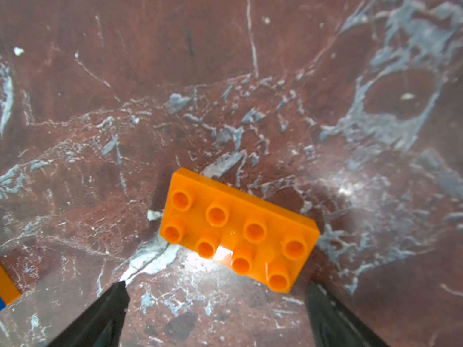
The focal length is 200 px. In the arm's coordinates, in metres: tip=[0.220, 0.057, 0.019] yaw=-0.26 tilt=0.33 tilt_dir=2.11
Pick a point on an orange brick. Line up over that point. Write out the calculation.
Orange brick: pixel (239, 230)
Where the gripper would land: (222, 274)
Gap right in the image ≈ 0.009 m
Gap up in the image ≈ 0.031 m
Image right, in the arm's axes = (cos(yaw), sin(yaw)) = (cos(-0.26), sin(-0.26)) = (0.966, -0.257)
Image up, in the arm's axes = (-sin(yaw), cos(yaw)) = (0.257, 0.966)
Move = gap right * image right + gap up * image up = 0.009 * (0.966, -0.257) + 0.031 * (0.257, 0.966) = (0.017, 0.028) m
New position = tip + move = (0.220, 0.057) + (0.017, 0.028) = (0.237, 0.085) m
Length of the move = sqrt(0.017^2 + 0.028^2) = 0.033 m
Lined up before the move (within 0.02 m)? 0.033 >= 0.02, so no
